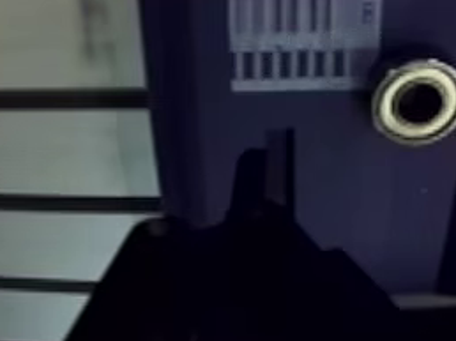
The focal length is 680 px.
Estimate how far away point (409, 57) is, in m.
0.230
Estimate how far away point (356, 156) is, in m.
0.253
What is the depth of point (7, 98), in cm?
24.5
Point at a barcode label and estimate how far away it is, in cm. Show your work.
Position in the image: (304, 36)
Edge pixels: (230, 43), (379, 43)
Apparent size = 379 - 230 = 149 px
True size ≈ 5.0 cm
Distance = focal length * true size / apparent size = 680 * 5.0 / 149 = 22.8 cm
